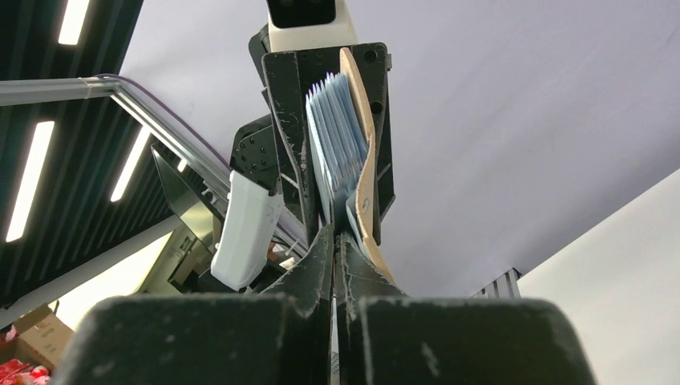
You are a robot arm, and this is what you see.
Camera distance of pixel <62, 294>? 136.2 inches
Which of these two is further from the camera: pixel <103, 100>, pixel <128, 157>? pixel <128, 157>
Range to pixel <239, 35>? 26.6 inches
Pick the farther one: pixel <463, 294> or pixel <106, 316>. pixel <463, 294>
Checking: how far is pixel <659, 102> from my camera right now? 20.1 inches
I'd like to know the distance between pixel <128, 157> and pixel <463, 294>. 133.1 inches
